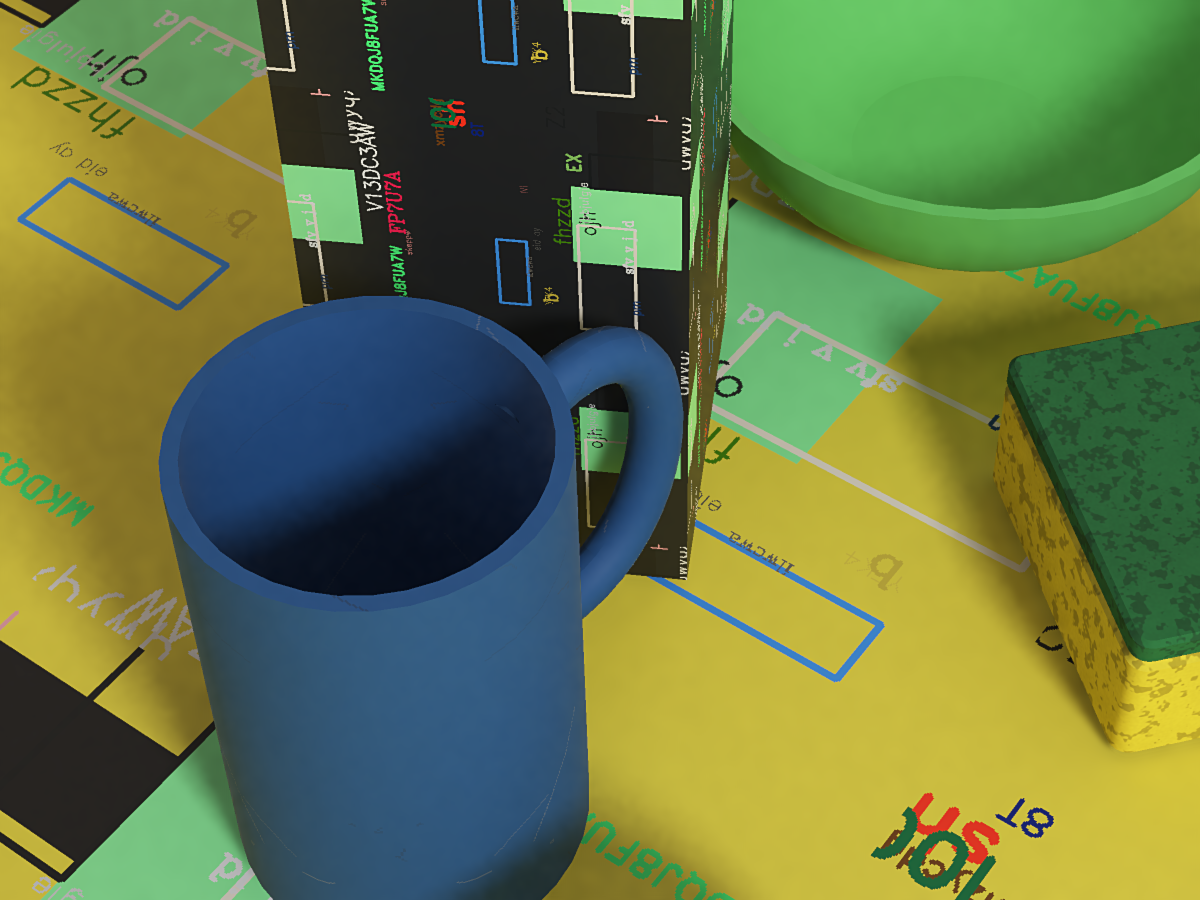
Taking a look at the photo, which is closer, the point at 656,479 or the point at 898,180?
the point at 656,479

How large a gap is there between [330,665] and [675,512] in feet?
0.388

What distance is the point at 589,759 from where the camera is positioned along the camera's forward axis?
49.5 cm

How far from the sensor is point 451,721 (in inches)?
16.49

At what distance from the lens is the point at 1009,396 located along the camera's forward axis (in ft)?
1.689

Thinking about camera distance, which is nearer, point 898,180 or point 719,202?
point 719,202

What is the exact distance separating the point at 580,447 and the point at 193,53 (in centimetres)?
18.8

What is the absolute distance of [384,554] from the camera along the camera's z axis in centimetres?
48.2

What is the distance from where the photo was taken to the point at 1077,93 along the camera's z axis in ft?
1.988

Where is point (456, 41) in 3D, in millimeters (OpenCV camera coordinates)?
(-23, -66, 423)

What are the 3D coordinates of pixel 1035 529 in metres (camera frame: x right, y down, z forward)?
(0.085, 0.015, 0.513)

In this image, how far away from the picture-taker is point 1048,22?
0.613 meters

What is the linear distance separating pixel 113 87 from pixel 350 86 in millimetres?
203

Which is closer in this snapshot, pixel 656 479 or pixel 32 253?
pixel 656 479

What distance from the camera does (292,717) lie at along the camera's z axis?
0.418 metres

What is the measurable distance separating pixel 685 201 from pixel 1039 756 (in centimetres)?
13.1

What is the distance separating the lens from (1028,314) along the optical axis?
0.568 m
